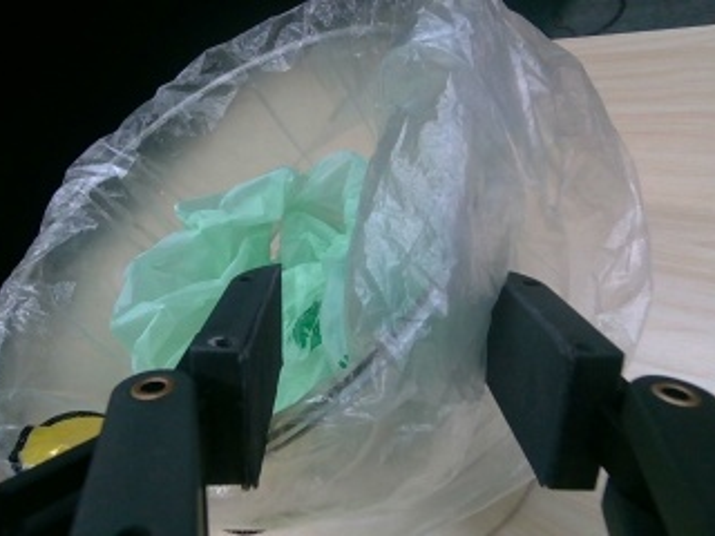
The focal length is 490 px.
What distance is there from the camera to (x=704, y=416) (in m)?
0.064

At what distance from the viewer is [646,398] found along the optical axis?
67mm

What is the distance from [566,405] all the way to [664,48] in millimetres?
350

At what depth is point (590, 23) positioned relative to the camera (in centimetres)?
151.1

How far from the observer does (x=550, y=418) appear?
7.6 centimetres

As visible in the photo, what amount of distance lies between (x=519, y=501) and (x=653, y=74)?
27.7cm

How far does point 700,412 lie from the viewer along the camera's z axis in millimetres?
65

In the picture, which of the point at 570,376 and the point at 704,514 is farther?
the point at 570,376

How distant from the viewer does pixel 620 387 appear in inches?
2.84

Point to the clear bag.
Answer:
(535, 202)

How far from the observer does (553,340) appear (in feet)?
0.248

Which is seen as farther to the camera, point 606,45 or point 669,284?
point 606,45

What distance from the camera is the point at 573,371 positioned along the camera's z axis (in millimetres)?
71

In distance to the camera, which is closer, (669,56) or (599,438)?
(599,438)

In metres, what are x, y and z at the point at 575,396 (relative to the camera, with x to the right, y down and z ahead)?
(0.032, 0.019, 0.072)

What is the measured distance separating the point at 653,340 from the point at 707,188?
0.306 feet

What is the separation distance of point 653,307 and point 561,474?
18.5cm

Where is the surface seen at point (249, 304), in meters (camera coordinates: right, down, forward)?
(-0.019, 0.007, 0.085)
